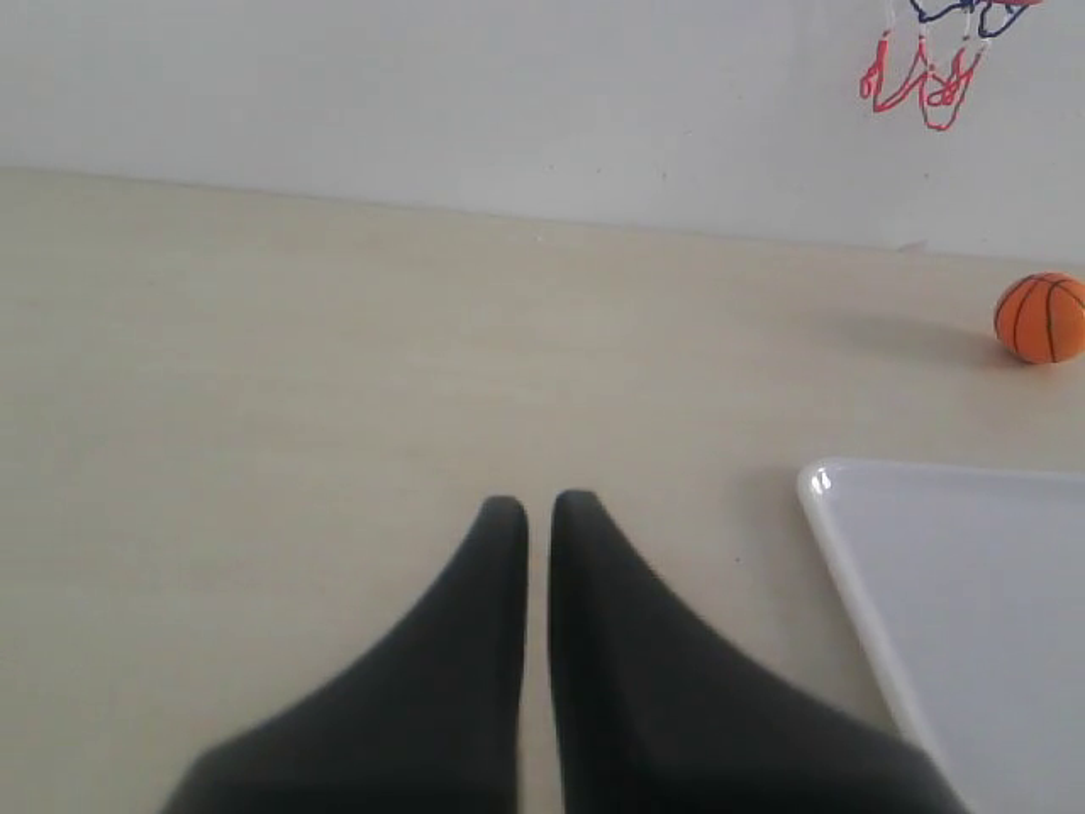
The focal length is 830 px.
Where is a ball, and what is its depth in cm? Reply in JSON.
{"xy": [1038, 316], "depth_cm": 53.5}
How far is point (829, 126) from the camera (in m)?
0.645
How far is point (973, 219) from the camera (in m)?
0.689
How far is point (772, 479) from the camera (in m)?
0.434
